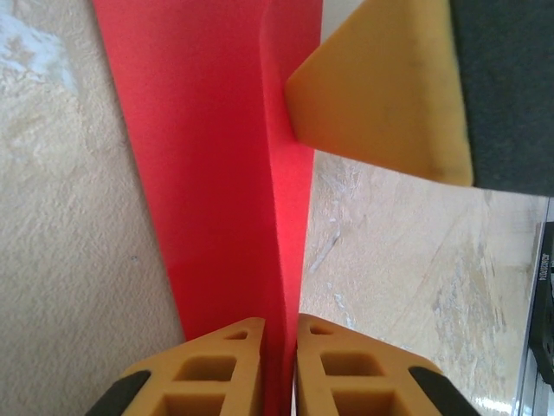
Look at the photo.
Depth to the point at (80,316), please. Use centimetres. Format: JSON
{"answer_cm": 7.3}
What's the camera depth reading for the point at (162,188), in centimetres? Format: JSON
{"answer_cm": 8.6}
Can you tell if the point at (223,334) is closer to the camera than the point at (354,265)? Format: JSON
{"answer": true}
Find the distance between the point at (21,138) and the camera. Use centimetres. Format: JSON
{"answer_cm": 7.0}
